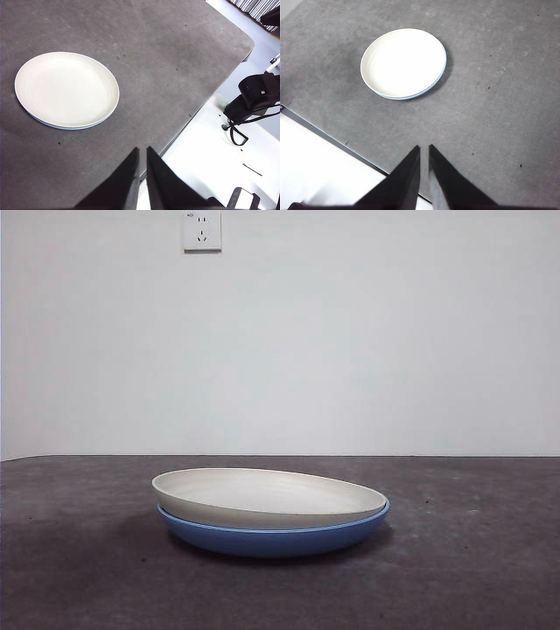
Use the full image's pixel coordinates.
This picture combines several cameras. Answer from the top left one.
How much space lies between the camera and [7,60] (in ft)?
1.423

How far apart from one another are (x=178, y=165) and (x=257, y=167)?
22.1 cm

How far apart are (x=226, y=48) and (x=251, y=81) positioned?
370mm

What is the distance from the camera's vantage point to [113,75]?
1.674 ft

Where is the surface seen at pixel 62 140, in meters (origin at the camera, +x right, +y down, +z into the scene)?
(-0.154, 0.068, 0.381)

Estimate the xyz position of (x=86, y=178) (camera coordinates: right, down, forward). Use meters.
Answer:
(-0.102, 0.132, 0.358)

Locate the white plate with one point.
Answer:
(67, 89)

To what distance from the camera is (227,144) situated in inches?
20.02

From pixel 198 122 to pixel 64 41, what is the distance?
40.6 cm

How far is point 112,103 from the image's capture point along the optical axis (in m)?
0.448

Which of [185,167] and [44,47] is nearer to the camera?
[185,167]

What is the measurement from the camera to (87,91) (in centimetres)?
45.3

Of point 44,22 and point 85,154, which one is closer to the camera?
point 85,154

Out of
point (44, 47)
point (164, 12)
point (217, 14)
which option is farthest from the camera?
point (217, 14)

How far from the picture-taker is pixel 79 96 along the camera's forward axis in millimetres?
441

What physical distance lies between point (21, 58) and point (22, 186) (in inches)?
11.05

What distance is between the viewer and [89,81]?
18.41 inches

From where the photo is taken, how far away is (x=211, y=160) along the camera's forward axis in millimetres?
467
